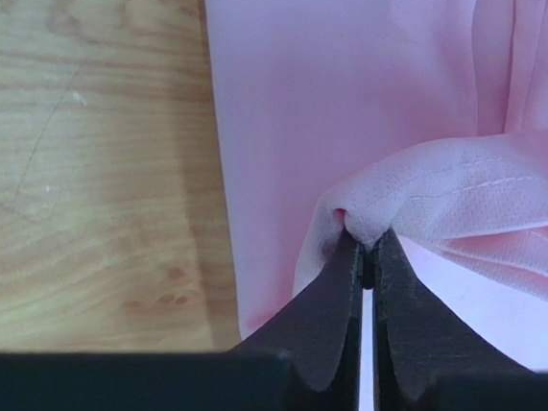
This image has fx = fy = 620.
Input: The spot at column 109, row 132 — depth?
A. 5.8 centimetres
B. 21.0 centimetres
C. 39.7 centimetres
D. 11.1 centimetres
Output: B
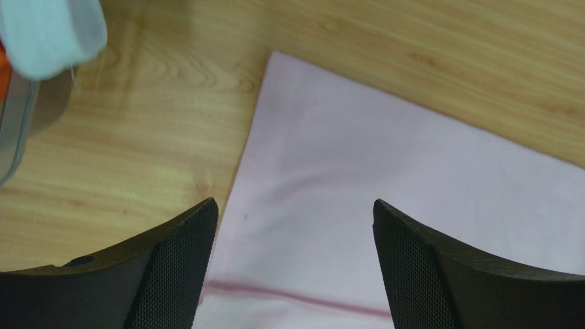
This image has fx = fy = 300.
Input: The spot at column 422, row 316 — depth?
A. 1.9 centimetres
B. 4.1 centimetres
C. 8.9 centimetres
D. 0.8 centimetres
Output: C
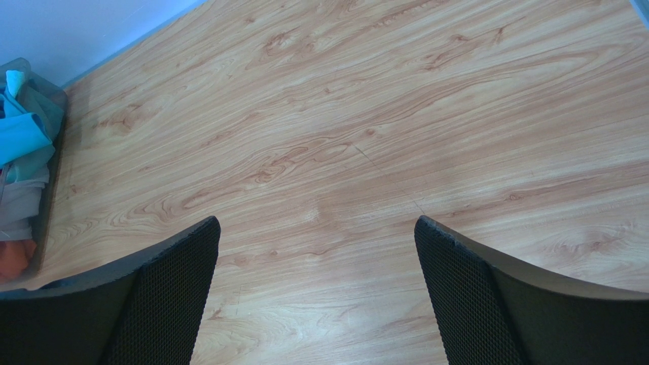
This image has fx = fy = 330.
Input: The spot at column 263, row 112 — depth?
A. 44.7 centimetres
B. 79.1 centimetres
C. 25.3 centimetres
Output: A
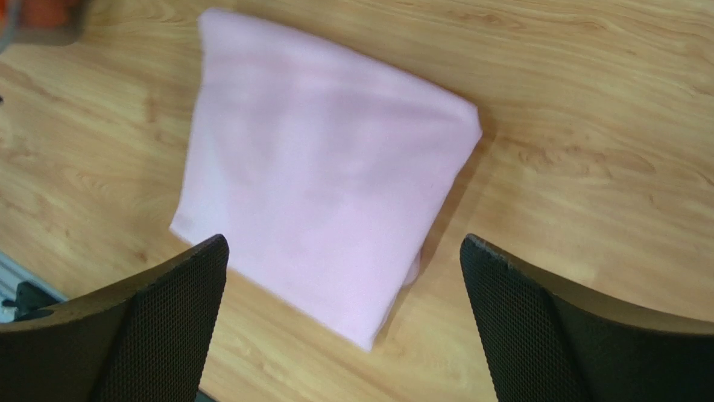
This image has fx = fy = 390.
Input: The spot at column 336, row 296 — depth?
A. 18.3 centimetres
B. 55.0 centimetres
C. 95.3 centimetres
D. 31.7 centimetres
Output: D
